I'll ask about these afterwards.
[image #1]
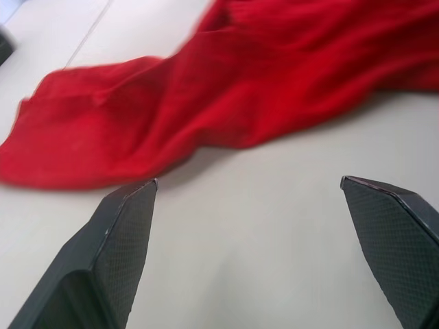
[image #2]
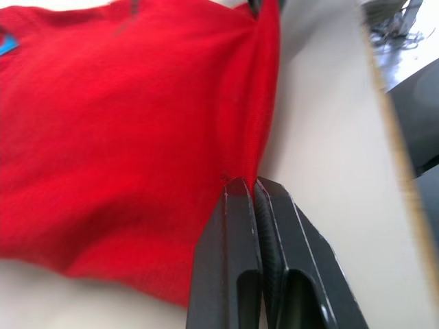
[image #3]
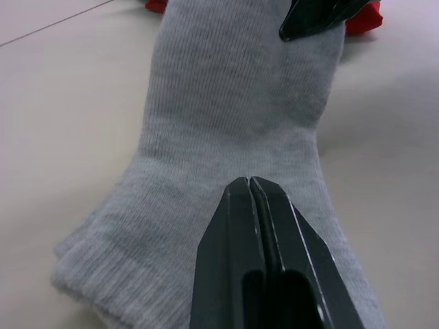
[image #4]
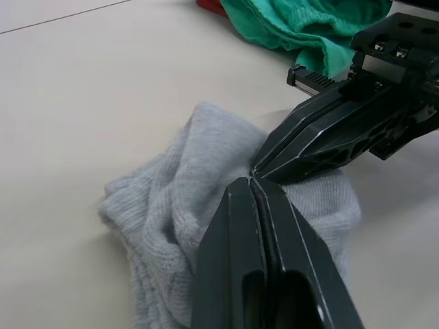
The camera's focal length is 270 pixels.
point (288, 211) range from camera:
7.0 centimetres
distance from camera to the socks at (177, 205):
8.4 centimetres
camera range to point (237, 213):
6.8 centimetres
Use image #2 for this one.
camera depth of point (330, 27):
16.0 centimetres
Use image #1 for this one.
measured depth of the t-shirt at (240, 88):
17.7 centimetres
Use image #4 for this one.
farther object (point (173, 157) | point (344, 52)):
Point (344, 52)
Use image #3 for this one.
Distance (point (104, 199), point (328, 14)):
12.1 centimetres
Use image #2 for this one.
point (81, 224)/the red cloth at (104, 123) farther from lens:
The red cloth at (104, 123)
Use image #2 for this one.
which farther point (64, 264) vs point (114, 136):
Point (114, 136)
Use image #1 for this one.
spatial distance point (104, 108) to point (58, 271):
17.3 centimetres
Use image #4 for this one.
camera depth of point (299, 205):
10.4 centimetres
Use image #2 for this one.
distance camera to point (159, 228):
9.4 centimetres
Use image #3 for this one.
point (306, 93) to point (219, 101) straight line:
4.1 centimetres
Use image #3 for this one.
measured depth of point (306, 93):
12.3 centimetres
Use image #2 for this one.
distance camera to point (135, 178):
10.5 centimetres
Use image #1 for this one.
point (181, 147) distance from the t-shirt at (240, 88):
5.5 centimetres
